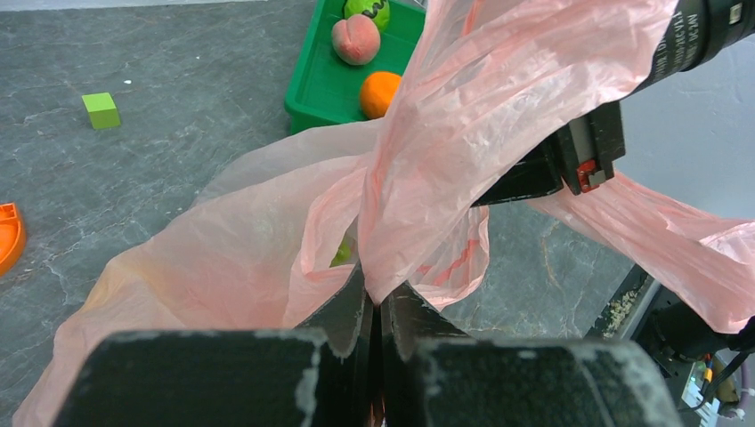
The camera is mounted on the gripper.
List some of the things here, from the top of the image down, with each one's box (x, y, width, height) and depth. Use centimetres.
1. green plastic bin: [285, 0, 140, 134], 55.1 cm
2. peach: [332, 14, 49, 51], 55.9 cm
3. orange fruit: [360, 71, 42, 48], 50.2 cm
4. green cube: [82, 93, 38, 36], 38.2 cm
5. orange plastic container: [0, 204, 26, 72], 30.1 cm

